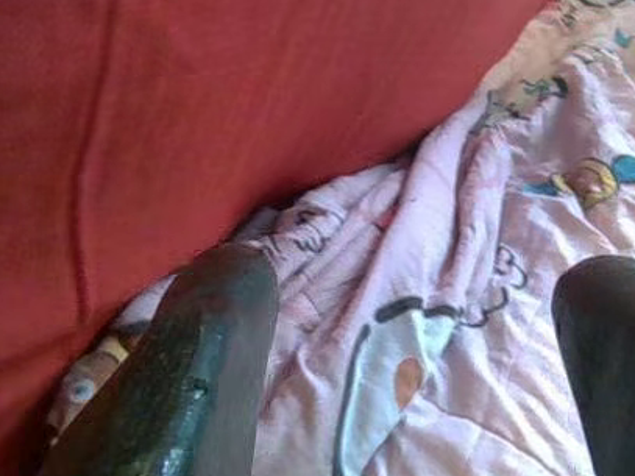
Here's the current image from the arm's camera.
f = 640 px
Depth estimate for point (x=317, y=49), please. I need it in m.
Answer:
I'd say 0.308 metres.
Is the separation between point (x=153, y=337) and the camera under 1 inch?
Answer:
no
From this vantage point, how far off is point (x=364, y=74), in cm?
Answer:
Maybe 38.4 centimetres.
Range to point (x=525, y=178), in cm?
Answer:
It's roughly 63.7 centimetres from the lens.
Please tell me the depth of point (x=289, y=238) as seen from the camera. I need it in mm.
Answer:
Approximately 436 millimetres.
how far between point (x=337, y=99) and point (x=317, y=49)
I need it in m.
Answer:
0.083 metres
